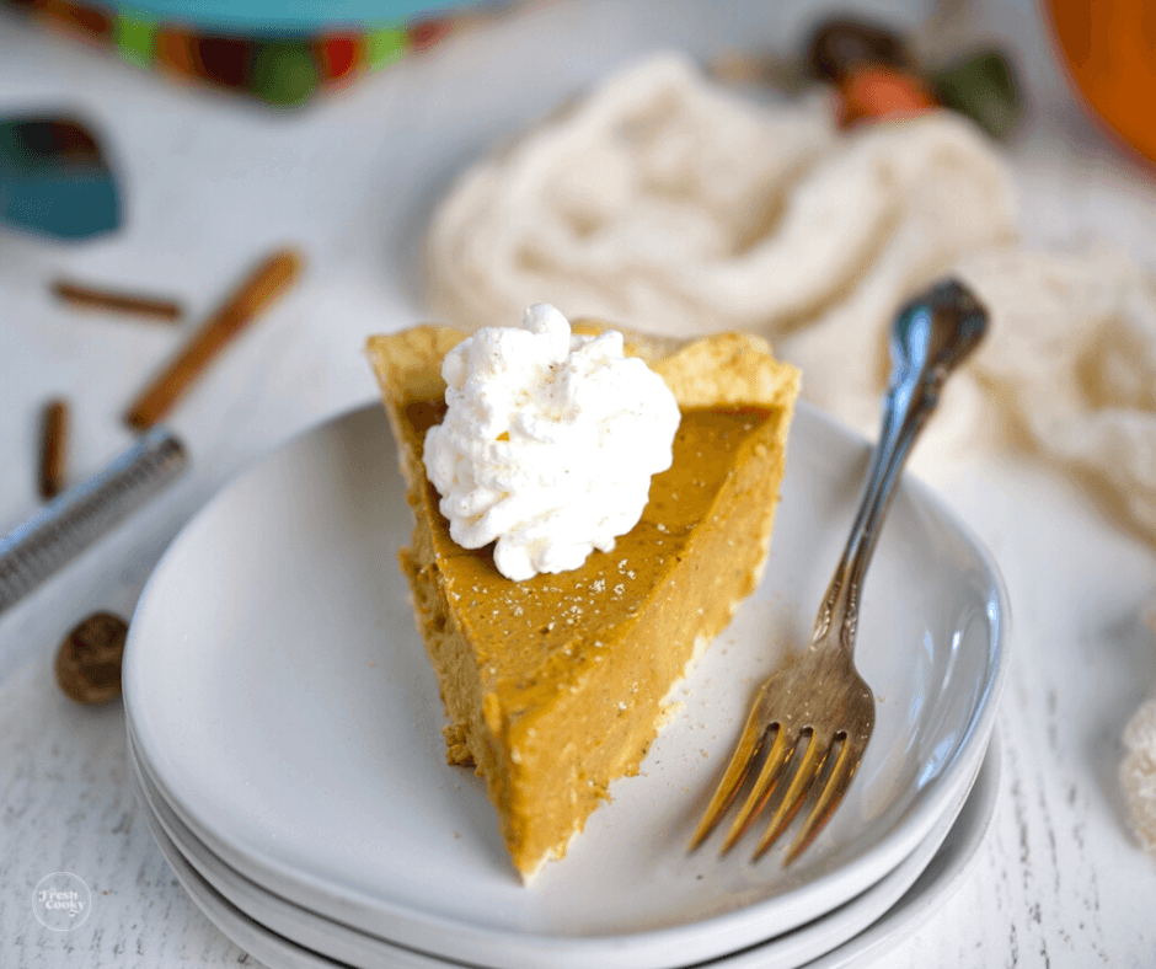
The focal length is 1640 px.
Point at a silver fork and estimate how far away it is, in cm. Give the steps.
Pixel: (823, 674)
Edges: (759, 856), (951, 280)
Size in pixels = sqrt((951 - 759)^2 + (856 - 280)^2) = 607 px
True size: about 12.0 cm
Depth = focal length * true size / size in pixels = 1640 * 12.0 / 607 = 32.4 cm
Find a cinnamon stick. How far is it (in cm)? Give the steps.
Pixel: (215, 337)
Edges: (130, 426), (295, 252)
Size in pixels = sqrt((295 - 130)^2 + (426 - 252)^2) = 240 px
True size: about 6.5 cm
Depth = focal length * true size / size in pixels = 1640 * 6.5 / 240 = 44.4 cm
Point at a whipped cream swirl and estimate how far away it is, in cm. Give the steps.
Pixel: (547, 443)
Edges: (503, 573), (584, 337)
Size in pixels = sqrt((584 - 503)^2 + (573 - 337)^2) = 250 px
True size: about 4.8 cm
Depth = focal length * true size / size in pixels = 1640 * 4.8 / 250 = 31.5 cm
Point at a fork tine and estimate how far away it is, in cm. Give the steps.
Pixel: (732, 776)
Edges: (692, 850), (758, 705)
Size in pixels = sqrt((758 - 692)^2 + (850 - 705)^2) = 159 px
True size: about 3.0 cm
Depth = focal length * true size / size in pixels = 1640 * 3.0 / 159 = 30.9 cm
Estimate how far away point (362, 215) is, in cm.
50.2
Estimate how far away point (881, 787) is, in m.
0.301
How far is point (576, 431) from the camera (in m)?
0.313
